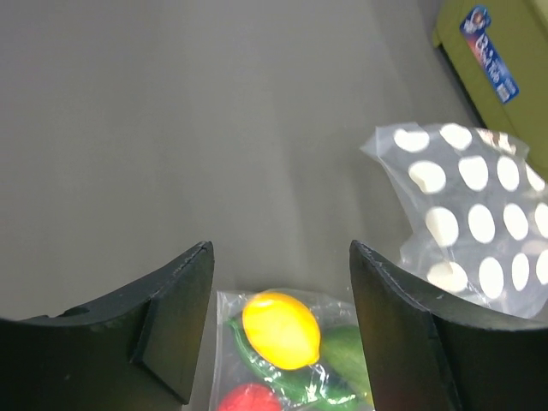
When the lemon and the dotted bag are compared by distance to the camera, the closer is the dotted bag.
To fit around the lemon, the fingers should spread 0.09 metres.
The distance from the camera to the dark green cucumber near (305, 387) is 0.34 metres.
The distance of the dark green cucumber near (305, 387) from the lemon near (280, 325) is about 0.07 metres.
